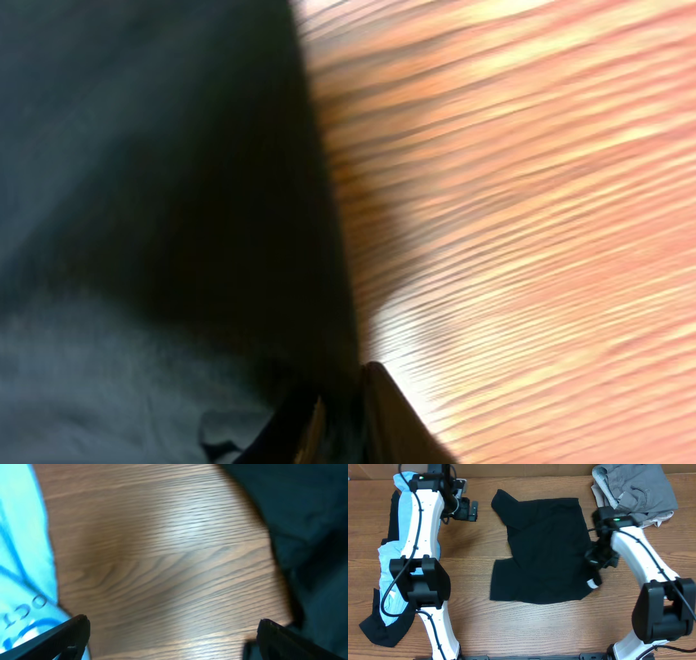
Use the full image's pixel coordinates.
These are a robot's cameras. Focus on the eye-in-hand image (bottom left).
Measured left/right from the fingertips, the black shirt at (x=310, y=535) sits 183 mm to the right.
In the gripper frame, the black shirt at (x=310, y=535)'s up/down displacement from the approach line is 2 mm up.
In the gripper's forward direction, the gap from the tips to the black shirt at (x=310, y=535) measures 157 mm.
